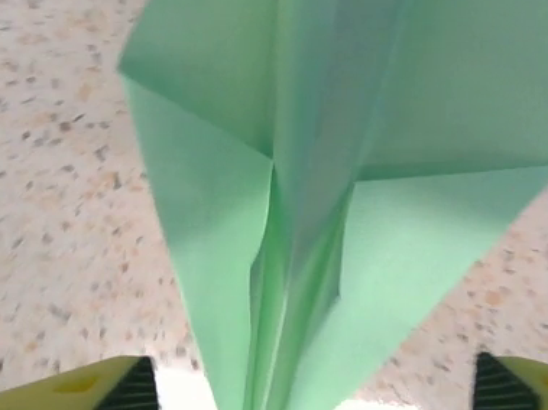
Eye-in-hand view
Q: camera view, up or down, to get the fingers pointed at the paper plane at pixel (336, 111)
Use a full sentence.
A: In the camera picture, the jaws need to travel toward the paper plane at pixel (336, 111) by going up.
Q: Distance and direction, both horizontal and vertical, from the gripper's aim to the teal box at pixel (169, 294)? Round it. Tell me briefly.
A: I don't see any teal box in this image.
